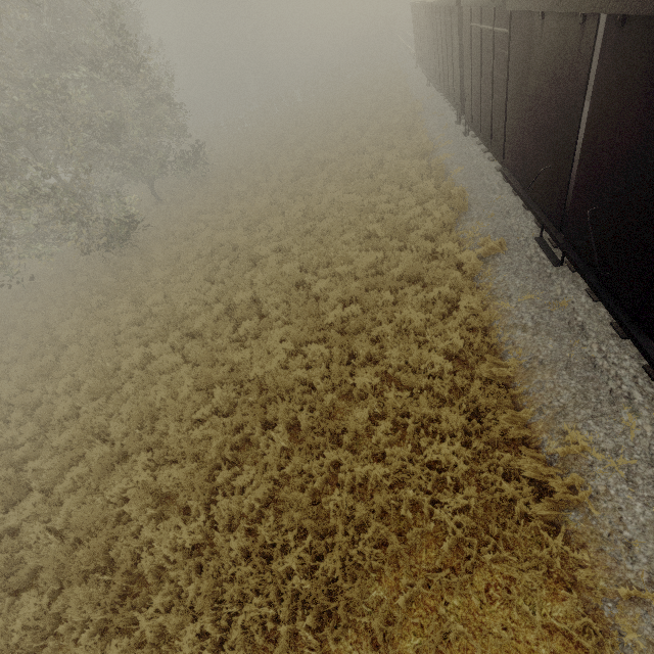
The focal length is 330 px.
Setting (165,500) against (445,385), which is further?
(165,500)

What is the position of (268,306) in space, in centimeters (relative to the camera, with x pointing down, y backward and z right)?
(-70, -1093, -196)

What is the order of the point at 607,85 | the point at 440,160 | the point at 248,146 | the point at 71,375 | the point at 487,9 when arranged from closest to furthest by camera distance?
the point at 607,85 → the point at 487,9 → the point at 71,375 → the point at 440,160 → the point at 248,146

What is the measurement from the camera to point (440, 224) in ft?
35.7

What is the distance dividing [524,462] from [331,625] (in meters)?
3.80

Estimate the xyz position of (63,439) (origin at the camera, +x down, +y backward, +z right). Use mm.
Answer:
(3075, -8906, -7167)

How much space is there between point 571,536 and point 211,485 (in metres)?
6.27

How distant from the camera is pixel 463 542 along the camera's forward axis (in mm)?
5090

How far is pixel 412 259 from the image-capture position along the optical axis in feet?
32.3

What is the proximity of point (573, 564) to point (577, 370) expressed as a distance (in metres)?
3.09

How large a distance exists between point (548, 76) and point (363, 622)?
9.68 m

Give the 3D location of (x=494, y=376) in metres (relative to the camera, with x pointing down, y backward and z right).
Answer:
(1.00, -6.61, 3.38)

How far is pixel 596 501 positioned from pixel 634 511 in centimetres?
39

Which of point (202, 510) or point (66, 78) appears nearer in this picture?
point (202, 510)

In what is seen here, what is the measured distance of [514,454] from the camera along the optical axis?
568cm

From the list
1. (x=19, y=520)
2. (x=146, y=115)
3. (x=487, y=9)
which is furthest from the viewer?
(x=146, y=115)

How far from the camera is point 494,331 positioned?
294 inches

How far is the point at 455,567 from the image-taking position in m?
4.90

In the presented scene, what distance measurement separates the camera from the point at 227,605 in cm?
491

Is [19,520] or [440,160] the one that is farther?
[440,160]

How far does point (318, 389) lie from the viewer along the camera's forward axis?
7812mm

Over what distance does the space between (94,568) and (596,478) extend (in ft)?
29.8

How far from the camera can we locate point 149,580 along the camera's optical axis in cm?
586
